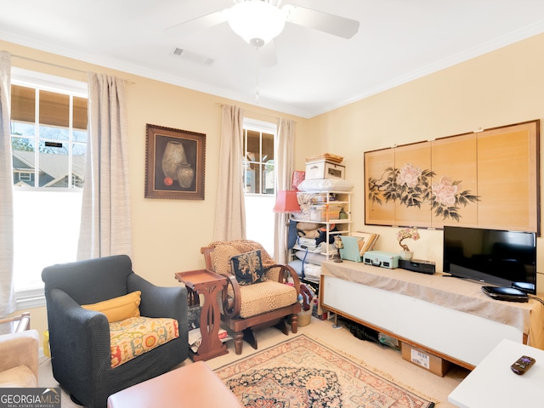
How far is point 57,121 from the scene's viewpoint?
2510mm

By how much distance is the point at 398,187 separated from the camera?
9.74 ft

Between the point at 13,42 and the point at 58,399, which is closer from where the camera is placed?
the point at 58,399

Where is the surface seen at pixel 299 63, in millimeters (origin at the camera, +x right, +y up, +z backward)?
(274, 1396, -2658)

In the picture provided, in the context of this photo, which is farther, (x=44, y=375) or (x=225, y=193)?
(x=225, y=193)

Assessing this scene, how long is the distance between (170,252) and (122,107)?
1.57m

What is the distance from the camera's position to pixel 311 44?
7.68 feet

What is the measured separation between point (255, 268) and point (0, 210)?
224cm

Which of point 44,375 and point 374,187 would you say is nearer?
point 44,375

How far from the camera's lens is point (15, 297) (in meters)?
2.27

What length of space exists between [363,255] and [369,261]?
5.0 inches

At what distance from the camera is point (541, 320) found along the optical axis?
5.80ft

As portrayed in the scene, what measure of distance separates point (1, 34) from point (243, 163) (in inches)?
96.6

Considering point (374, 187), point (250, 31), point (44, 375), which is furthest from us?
point (374, 187)

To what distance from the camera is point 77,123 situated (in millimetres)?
2598

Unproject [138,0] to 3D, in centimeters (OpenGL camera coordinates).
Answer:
(-92, 141, -185)

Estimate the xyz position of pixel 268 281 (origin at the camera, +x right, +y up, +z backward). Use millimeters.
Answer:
(-43, -868, -2990)

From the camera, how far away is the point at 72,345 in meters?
1.69

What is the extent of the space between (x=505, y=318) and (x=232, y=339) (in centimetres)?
222

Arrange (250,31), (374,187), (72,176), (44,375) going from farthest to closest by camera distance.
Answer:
(374,187)
(72,176)
(44,375)
(250,31)

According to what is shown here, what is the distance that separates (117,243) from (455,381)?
10.1ft

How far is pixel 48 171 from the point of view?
2.48 metres

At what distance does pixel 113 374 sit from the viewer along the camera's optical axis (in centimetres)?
168
